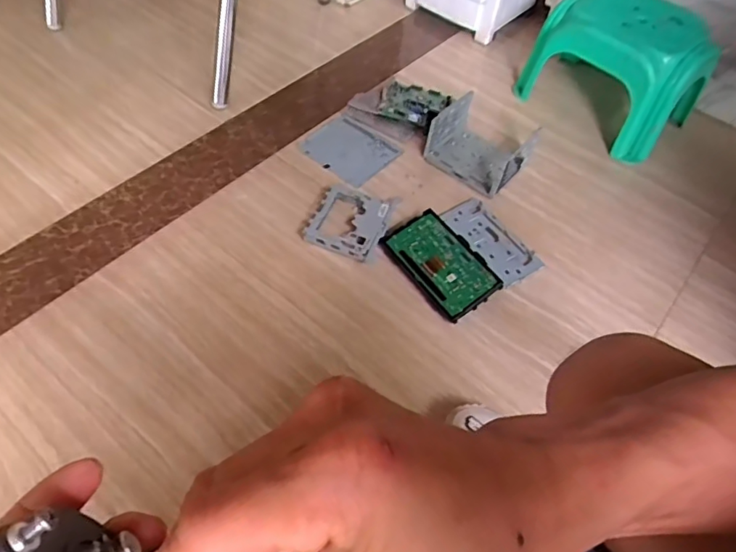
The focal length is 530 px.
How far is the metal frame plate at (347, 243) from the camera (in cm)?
99.1
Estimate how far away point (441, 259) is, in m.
0.934
